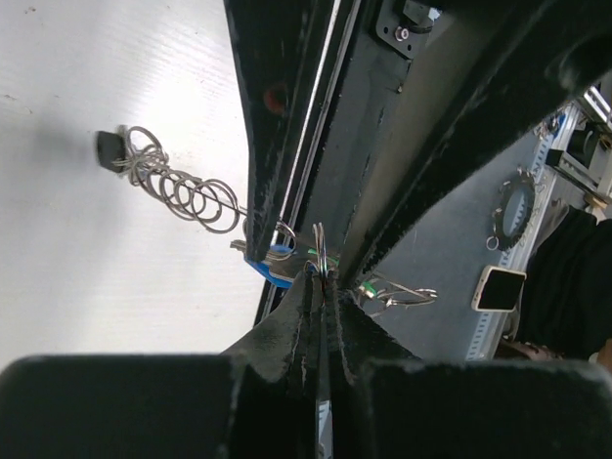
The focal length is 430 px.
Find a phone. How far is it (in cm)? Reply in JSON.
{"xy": [501, 282], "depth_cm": 73.7}
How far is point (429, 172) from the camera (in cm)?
8.2
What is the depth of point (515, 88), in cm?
6.7
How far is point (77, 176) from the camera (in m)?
0.281
